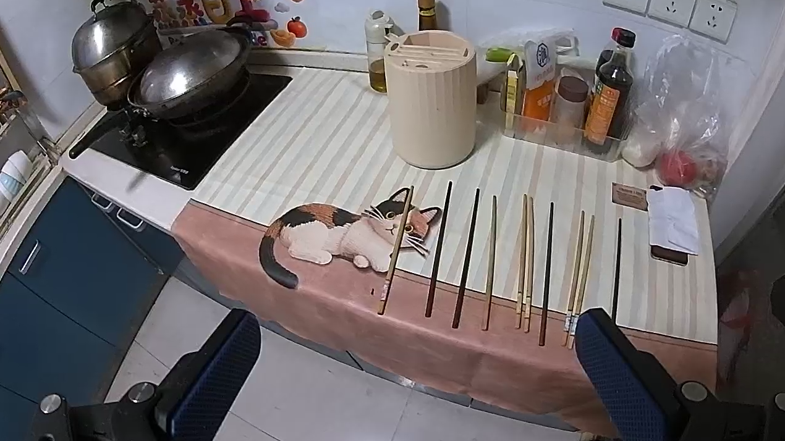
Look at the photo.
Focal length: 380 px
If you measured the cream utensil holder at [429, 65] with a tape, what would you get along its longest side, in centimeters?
24.7 cm
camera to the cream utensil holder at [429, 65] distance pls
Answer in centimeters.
54.2 cm
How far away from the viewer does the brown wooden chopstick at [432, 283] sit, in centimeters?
53.8 cm
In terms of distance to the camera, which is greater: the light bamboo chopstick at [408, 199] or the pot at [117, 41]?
The pot
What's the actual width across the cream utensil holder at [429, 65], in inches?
5.6 in
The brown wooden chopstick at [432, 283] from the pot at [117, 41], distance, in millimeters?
1047 mm
